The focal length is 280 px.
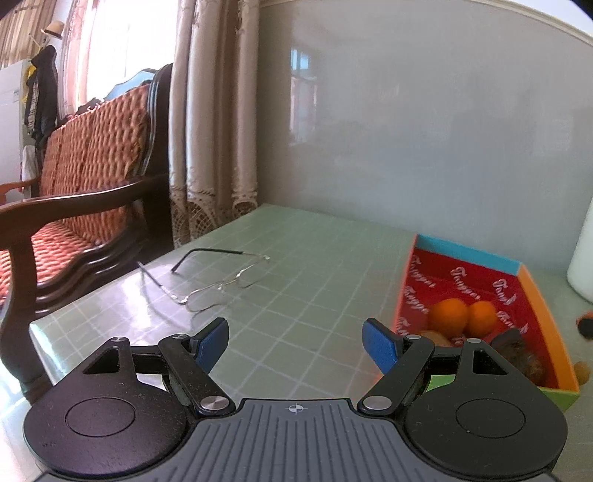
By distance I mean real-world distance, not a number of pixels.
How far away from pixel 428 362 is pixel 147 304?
28.7 centimetres

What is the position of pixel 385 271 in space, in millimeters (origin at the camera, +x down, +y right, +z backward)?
(21, 124, -375)

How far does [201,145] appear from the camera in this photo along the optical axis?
0.546 m

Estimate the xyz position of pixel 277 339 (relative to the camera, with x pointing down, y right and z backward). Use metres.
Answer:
(0.076, -0.018, -0.250)

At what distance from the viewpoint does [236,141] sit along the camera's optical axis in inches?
22.93

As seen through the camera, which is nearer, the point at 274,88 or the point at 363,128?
the point at 363,128

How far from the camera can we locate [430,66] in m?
0.404

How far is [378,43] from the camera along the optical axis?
16.89 inches

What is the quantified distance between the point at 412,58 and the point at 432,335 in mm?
522

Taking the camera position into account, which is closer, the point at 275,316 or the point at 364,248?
the point at 275,316

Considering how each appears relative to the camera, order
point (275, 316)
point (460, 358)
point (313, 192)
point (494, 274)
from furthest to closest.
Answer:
point (313, 192)
point (494, 274)
point (275, 316)
point (460, 358)

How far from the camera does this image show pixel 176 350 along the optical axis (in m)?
0.086

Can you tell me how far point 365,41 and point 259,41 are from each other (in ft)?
0.873

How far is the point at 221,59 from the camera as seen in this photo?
49.9 centimetres

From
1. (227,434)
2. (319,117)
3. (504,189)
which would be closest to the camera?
(227,434)

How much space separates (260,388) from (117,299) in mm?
206

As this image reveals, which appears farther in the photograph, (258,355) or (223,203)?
(223,203)

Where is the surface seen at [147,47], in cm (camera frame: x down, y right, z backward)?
(-87.1, -62.2, -78.0)

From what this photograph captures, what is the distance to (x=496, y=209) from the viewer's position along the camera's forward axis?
0.445 m

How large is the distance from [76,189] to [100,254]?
21.50 inches

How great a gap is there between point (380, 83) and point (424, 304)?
44.0 cm

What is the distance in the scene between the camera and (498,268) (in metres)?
0.310

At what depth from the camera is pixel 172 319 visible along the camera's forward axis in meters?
0.260
